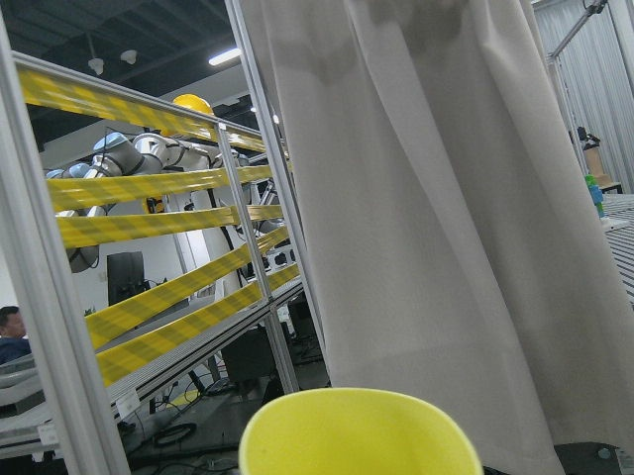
Of the point at (459, 241) and the point at (33, 212), the one sitting further away is the point at (459, 241).
Taking depth into account, the point at (8, 157) and the point at (574, 369) are 33.7 in apart.
In the real scene, the point at (579, 366) and the point at (33, 212) are separated by 32.6 in, point to point.
The camera depth at the point at (574, 369) is 31.1 in.
Between the point at (289, 67) and the point at (8, 157), the greater distance from the camera belongs to the point at (289, 67).
